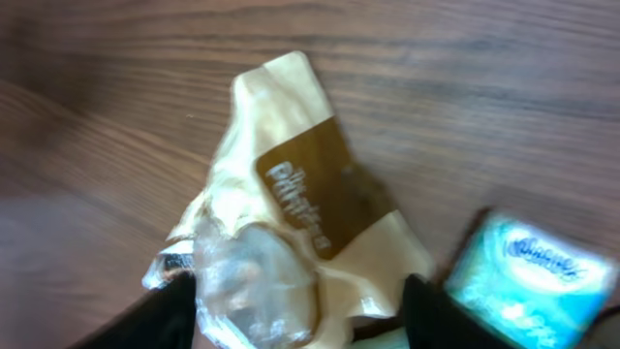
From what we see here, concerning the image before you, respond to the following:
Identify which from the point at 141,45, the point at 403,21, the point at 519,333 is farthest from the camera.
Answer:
the point at 141,45

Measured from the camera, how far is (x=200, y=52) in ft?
0.733

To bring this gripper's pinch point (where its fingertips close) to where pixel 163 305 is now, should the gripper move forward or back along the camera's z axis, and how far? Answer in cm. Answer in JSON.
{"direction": "back", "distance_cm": 2.1}

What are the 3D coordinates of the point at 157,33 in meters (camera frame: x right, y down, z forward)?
(-0.112, -0.105, 0.234)

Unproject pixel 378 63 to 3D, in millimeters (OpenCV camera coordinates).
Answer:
(42, -64, 184)

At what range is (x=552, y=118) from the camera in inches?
6.27

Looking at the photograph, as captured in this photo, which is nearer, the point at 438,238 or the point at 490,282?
the point at 490,282

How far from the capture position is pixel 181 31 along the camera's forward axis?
227 millimetres

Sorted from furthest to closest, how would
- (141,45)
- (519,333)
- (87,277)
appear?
(87,277) > (141,45) > (519,333)

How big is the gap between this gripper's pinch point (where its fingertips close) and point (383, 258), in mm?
91

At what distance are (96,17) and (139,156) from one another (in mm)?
117

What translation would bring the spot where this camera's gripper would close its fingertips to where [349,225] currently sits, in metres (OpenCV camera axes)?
(0.024, -0.006, 0.081)

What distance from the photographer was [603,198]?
0.156 m

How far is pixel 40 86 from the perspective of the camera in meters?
0.283

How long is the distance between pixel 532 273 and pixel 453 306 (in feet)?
0.352

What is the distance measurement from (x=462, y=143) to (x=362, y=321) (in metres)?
0.124

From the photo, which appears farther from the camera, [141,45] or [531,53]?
[141,45]

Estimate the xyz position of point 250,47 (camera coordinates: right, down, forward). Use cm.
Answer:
(-3.8, -8.4, 21.0)

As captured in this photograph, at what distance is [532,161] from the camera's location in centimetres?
16.4

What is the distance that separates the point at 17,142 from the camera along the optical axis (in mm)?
303

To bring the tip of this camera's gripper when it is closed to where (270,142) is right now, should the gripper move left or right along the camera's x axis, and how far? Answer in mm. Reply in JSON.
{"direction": "left", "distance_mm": 20}

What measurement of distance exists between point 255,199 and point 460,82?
0.418ft

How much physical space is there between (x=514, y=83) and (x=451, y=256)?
10.0 cm

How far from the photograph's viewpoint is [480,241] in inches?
6.28

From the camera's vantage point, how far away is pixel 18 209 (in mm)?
317

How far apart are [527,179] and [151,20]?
271mm

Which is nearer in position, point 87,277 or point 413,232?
point 413,232
